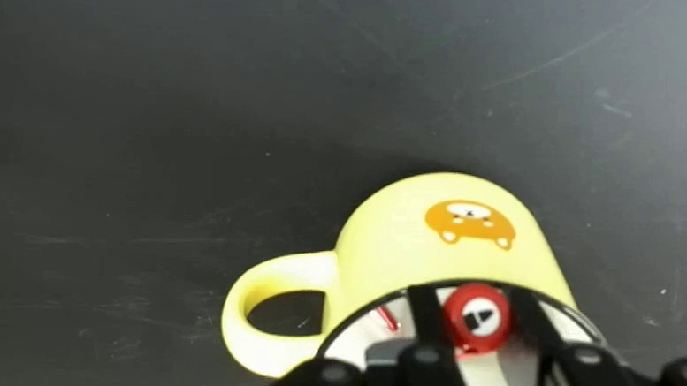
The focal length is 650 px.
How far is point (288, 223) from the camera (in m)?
0.265
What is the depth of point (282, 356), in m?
0.218
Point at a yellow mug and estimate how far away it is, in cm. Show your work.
Pixel: (442, 228)
Edges: (224, 305), (541, 231)
Span in the image = sqrt((541 - 224)**2 + (305 - 231)**2) = 326 px
Actual span ~ 11.3 cm
Depth = focal length * actual span / span in the image = 650 * 11.3 / 326 = 22.5 cm
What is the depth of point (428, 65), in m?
0.229
